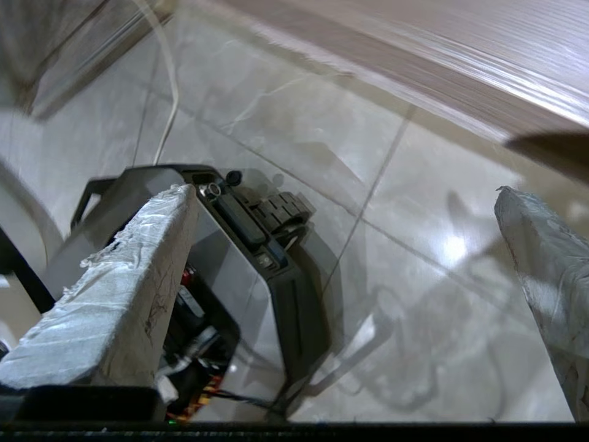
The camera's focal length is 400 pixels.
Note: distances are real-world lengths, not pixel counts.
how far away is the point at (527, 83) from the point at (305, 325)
Somewhere around 17.5 inches.
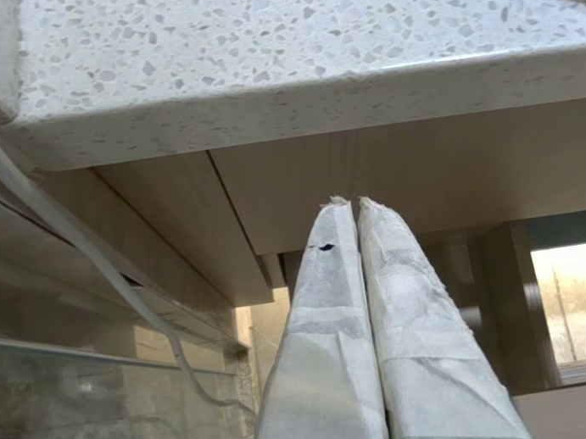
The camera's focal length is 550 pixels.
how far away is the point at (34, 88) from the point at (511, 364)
Somewhere around 24.3 inches.
